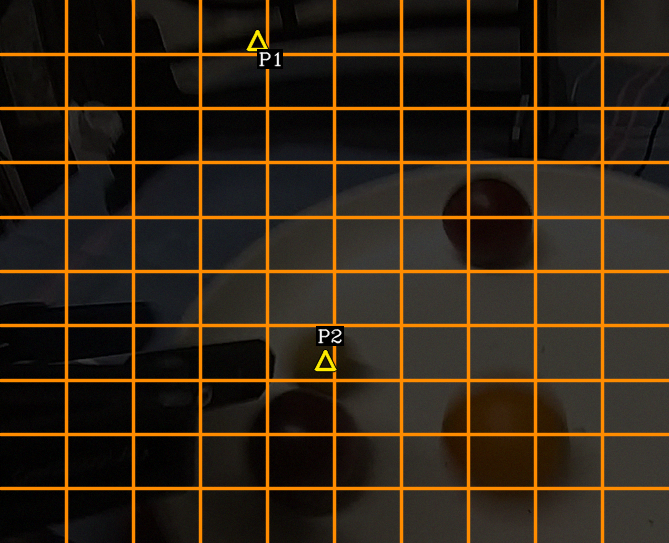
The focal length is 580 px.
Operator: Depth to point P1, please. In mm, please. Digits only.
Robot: 408
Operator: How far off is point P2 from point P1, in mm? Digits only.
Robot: 284
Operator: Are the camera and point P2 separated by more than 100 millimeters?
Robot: yes
